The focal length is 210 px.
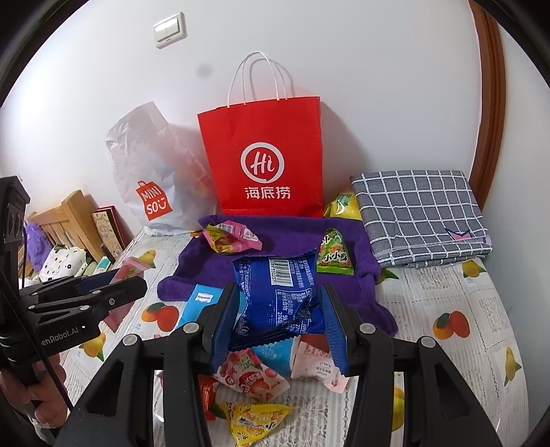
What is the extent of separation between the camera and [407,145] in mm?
408

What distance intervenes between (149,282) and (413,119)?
0.687 meters

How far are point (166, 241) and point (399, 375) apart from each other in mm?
543

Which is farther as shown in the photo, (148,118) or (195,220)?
(195,220)

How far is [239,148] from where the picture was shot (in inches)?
14.52

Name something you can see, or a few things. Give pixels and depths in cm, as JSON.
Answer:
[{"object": "blue packet", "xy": [278, 296], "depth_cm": 10.5}]

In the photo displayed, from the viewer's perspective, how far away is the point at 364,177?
442mm

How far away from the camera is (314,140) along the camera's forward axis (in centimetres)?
34.2

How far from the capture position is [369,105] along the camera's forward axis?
0.371 meters

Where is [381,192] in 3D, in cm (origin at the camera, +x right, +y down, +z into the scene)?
(22.5, -9.0, 42.0)

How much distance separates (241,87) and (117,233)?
2.428 feet

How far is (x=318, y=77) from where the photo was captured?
350 mm

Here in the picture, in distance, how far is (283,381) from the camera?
0.182 m

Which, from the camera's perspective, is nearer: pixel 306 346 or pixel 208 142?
pixel 306 346

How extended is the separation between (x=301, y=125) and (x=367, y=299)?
296 mm

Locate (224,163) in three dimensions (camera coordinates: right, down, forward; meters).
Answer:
(-0.107, -0.138, 0.394)

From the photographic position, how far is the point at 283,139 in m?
0.347

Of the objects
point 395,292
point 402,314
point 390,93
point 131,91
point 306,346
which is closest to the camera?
point 306,346
